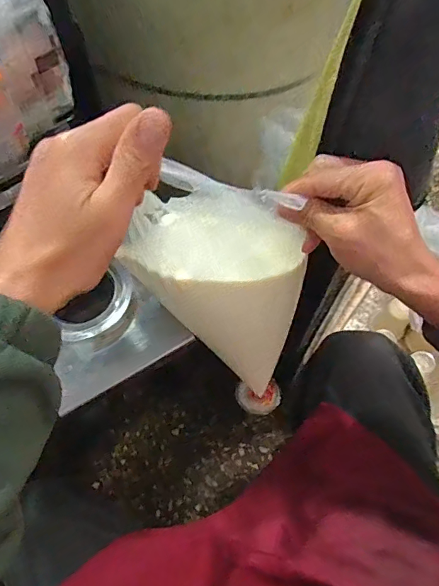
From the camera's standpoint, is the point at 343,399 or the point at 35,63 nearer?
the point at 35,63

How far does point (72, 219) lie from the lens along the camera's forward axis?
24.8cm

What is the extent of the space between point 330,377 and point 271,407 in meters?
0.33

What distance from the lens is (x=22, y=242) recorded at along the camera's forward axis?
0.814ft

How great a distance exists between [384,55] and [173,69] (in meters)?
0.32

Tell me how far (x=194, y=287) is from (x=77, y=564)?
0.31 meters

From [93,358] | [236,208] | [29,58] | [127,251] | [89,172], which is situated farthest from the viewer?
[93,358]

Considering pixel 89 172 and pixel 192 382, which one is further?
pixel 192 382

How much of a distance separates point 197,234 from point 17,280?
191 millimetres

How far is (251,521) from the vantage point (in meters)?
0.50

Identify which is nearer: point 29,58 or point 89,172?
point 89,172

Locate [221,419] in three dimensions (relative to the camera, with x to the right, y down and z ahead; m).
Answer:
(0.003, 0.305, 0.982)

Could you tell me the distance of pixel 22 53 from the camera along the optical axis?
282mm

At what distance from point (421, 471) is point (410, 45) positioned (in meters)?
0.43

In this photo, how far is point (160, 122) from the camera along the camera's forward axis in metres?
0.25

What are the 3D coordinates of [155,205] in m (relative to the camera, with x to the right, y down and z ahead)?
(-0.067, -0.086, 0.454)

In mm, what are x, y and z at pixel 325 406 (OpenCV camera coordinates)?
(134, 147, 538)

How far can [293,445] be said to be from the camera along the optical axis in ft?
1.76

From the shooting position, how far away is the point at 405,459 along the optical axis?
0.52 m

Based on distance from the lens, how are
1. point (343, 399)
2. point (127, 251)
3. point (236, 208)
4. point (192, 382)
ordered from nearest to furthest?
point (236, 208) → point (127, 251) → point (343, 399) → point (192, 382)

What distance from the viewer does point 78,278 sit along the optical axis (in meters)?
0.26

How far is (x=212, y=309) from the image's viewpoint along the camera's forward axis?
1.501 ft

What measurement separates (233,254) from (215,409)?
0.65m
